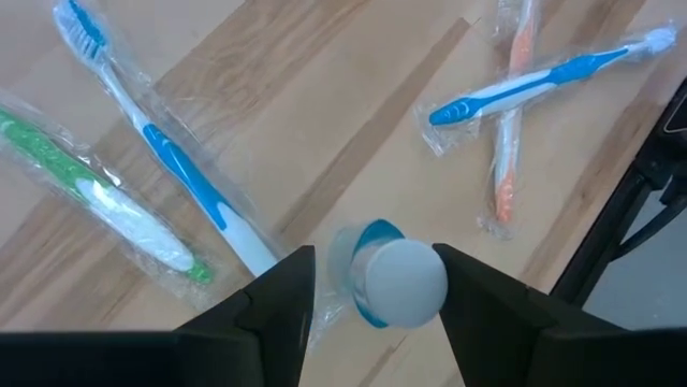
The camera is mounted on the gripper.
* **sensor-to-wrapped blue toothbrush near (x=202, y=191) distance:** 16.0 cm
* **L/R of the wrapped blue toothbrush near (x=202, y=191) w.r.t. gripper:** Left
